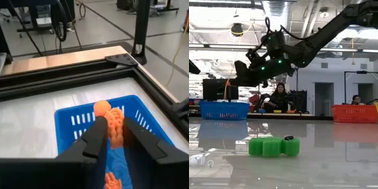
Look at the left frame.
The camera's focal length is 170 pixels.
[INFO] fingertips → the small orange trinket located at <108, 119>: 0.007 metres
